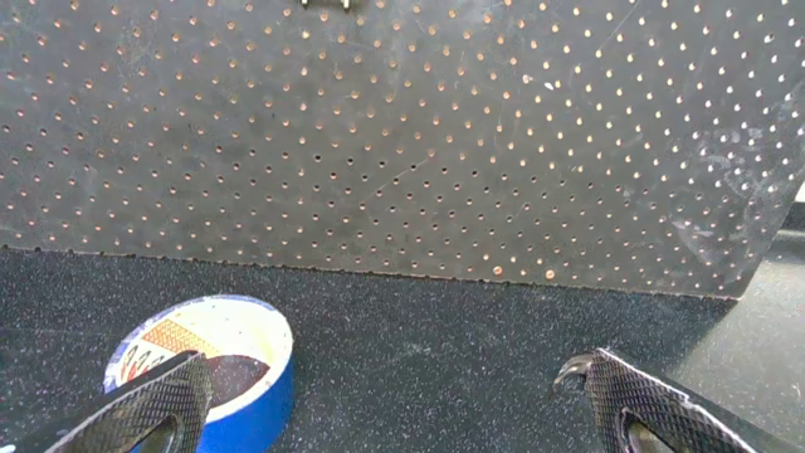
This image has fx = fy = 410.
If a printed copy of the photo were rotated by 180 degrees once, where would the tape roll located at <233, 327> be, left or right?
right
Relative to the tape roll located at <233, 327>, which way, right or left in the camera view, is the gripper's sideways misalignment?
right
